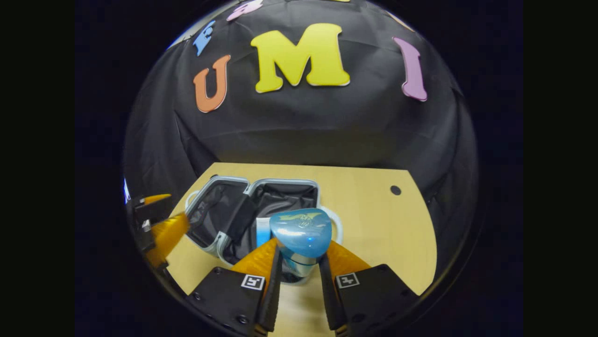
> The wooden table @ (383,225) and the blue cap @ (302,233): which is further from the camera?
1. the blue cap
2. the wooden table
2
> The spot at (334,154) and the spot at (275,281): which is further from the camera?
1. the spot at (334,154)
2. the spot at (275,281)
1
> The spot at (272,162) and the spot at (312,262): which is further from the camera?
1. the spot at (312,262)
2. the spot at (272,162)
2
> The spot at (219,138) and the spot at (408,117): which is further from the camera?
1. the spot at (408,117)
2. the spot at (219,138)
2
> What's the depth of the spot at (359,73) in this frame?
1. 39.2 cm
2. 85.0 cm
1
